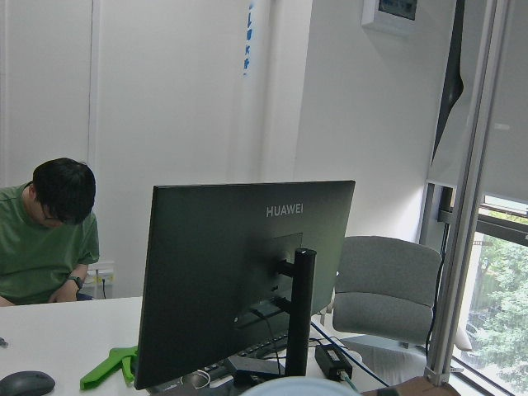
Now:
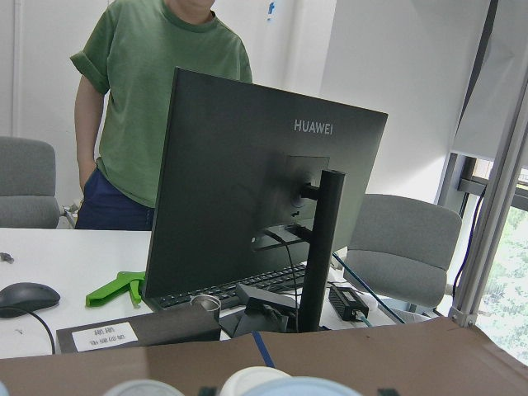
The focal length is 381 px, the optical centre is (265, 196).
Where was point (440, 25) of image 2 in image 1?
[406, 70]
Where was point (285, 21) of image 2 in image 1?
[260, 75]
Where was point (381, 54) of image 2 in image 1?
[352, 100]
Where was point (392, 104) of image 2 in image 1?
[366, 145]
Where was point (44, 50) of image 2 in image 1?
[30, 115]
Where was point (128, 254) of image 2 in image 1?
[119, 327]
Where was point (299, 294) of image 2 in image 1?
[282, 358]
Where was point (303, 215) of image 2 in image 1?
[282, 288]
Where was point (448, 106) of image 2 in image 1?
[420, 143]
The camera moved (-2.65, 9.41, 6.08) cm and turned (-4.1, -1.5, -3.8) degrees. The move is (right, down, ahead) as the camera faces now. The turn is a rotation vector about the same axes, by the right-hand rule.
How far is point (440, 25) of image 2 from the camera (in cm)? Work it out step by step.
Same point in image 1: (406, 70)
Lens distortion: small
Without the rotation = (406, 70) rotated by (4.1, 1.5, 3.8) degrees = (431, 48)
Shift in y = 48 - 25 = 23 px
Pixels from centre = 48 - 196 = -148 px
Depth = (focal length * move down - pixels from centre * move ahead) / shift = (381 * 9.41 - (-148) * 6.08) / 23 = (3585.21 - (-899.84)) / 23 = 4485.05 / 23 = 195.0 cm
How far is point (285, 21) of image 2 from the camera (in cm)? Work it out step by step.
Same point in image 1: (260, 75)
Lens distortion: small
Without the rotation = (260, 75) rotated by (4.1, 1.5, 3.8) degrees = (279, 44)
Shift in y = 44 - 21 = 23 px
Pixels from centre = 44 - 196 = -152 px
Depth = (focal length * move down - pixels from centre * move ahead) / shift = (381 * 9.41 - (-152) * 6.08) / 23 = (3585.21 - (-924.16)) / 23 = 4509.37 / 23 = 196.1 cm
